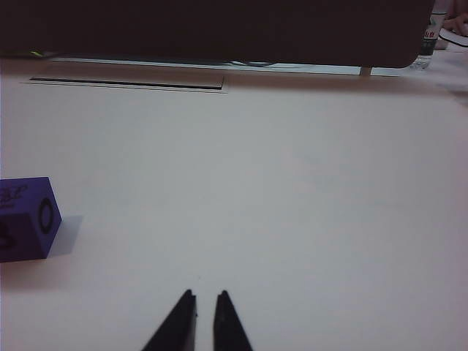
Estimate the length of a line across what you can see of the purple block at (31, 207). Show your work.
Real span ≈ 6.8 cm
Edge pixels: (31, 178), (31, 259)
Span in the image = 259 − 178 = 81 px
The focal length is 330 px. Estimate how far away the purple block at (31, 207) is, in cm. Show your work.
Depth = focal length × real span / span in the image = 330 × 6.8 / 81 = 27.7 cm
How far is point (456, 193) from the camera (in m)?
0.37
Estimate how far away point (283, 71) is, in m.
0.73
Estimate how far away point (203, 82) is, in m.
0.65
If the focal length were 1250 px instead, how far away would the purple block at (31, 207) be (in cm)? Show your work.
Depth = focal length × real span / span in the image = 1250 × 6.8 / 81 = 104.9 cm
